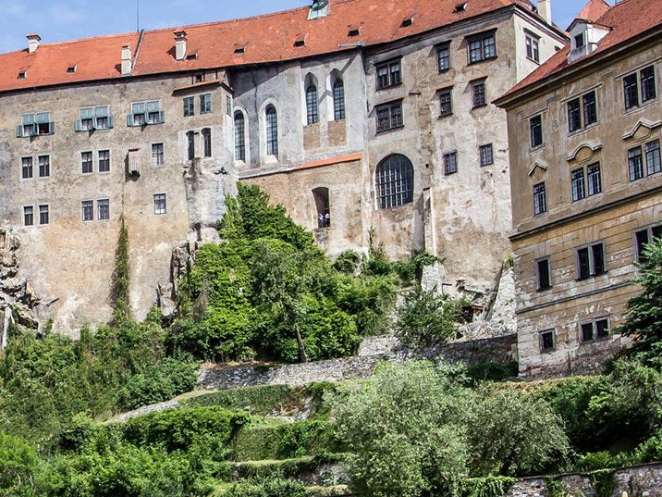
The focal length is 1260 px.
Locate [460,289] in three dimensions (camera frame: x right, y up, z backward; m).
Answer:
(6.01, -2.01, -62.40)

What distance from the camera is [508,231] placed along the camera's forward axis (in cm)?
6319

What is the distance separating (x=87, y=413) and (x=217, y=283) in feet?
33.8

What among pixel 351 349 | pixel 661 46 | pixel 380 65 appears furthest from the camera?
pixel 380 65

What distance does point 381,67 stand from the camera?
2664 inches

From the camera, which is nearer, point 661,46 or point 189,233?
point 661,46

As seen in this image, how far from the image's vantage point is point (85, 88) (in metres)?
69.3

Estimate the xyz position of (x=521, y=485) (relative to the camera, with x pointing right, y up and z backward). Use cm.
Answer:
(526, -664, -3633)

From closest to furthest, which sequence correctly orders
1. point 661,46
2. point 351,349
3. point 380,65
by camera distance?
point 661,46, point 351,349, point 380,65

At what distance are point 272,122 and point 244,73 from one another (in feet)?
11.2

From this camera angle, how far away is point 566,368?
45161 millimetres

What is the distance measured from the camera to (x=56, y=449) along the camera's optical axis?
49.7 meters

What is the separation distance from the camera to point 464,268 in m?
63.0

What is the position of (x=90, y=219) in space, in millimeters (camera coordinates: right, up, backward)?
(-12848, 1637, -67352)

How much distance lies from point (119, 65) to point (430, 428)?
3976cm

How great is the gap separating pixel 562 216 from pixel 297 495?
14.5 metres

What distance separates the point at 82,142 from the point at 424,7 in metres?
19.0

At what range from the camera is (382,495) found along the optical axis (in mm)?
36973

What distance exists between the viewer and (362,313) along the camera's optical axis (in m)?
59.9

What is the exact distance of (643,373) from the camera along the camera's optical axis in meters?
37.3

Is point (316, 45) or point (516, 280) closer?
point (516, 280)

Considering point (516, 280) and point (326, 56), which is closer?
point (516, 280)

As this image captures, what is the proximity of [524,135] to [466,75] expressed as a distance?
1552cm
